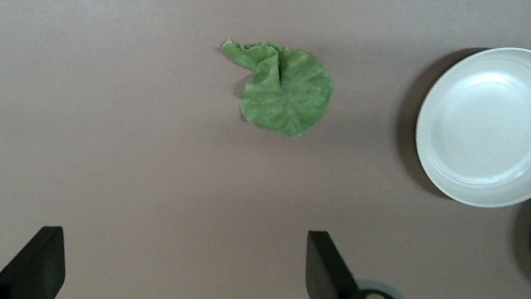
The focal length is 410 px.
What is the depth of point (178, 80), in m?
0.504
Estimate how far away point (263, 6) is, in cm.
49.1
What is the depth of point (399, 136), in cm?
51.8
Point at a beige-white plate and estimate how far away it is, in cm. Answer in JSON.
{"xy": [487, 127], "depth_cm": 50.8}
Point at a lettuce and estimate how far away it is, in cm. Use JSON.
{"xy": [285, 88], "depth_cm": 49.9}
